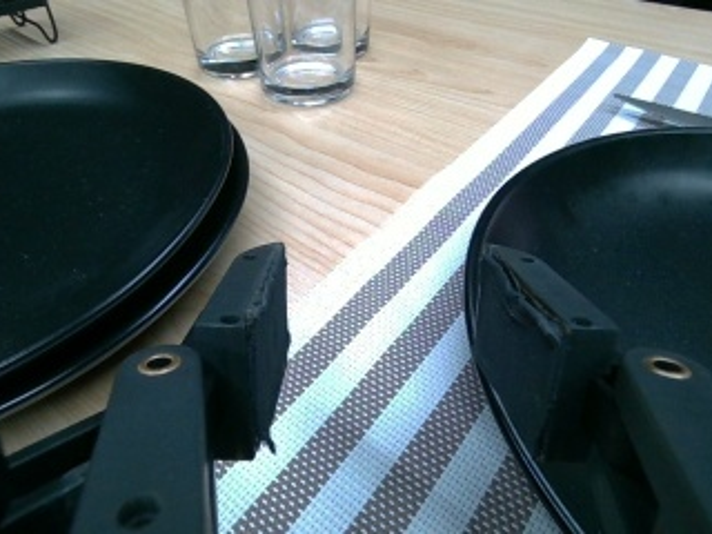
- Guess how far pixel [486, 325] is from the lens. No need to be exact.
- Roughly 98 mm
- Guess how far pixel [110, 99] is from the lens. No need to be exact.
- Roughly 234 mm
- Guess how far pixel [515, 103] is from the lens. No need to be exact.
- Roughly 280 mm
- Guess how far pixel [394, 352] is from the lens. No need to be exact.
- Roughly 155 mm
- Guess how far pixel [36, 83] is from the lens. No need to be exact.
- Roughly 238 mm
